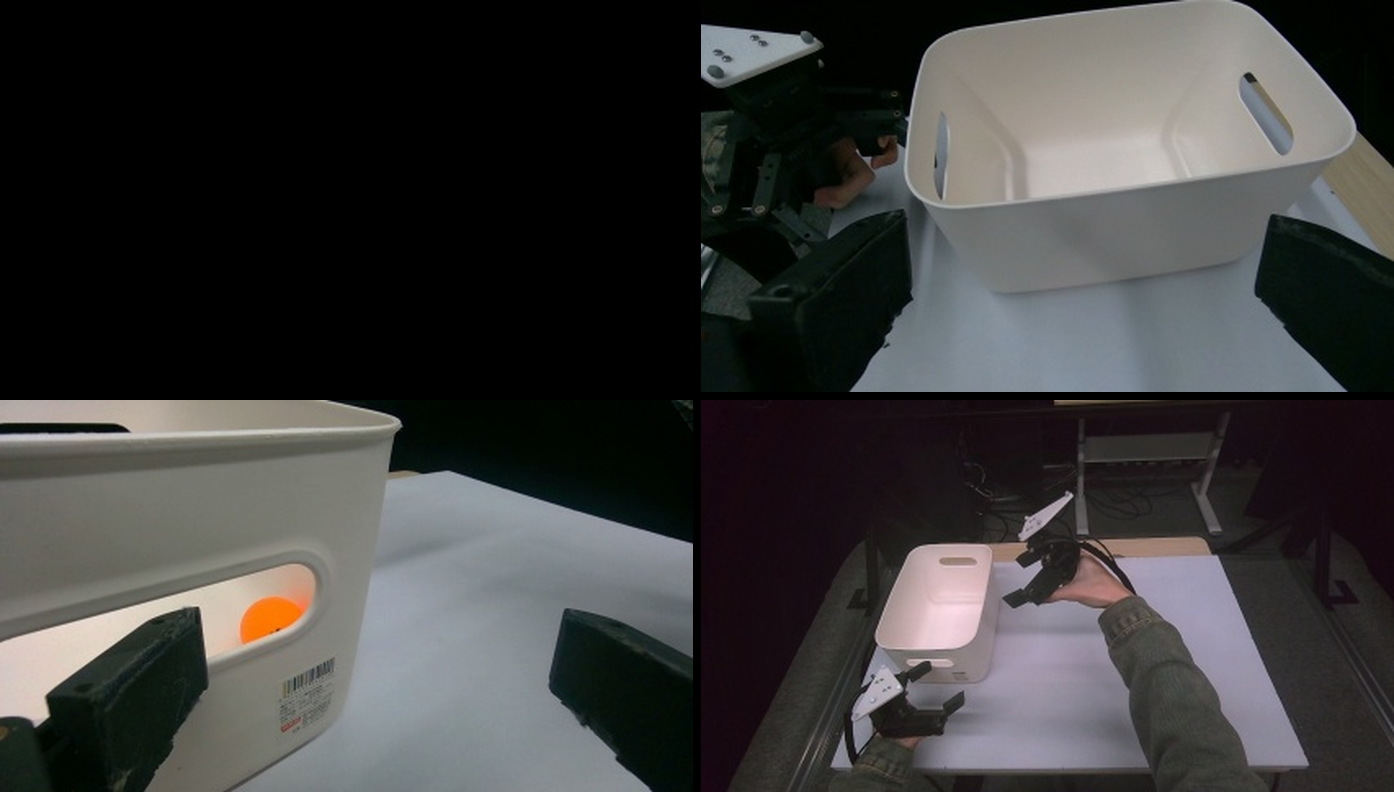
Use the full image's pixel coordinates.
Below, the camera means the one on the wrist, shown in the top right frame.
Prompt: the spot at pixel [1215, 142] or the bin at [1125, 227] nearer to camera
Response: the bin at [1125, 227]

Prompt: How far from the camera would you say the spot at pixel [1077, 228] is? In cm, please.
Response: roughly 22 cm

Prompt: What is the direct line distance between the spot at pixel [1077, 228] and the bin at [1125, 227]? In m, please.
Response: roughly 0.03 m

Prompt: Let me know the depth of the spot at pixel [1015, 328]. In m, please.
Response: roughly 0.29 m

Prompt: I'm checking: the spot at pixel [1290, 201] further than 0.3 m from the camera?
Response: no

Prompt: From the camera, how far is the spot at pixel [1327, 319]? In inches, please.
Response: roughly 3 in

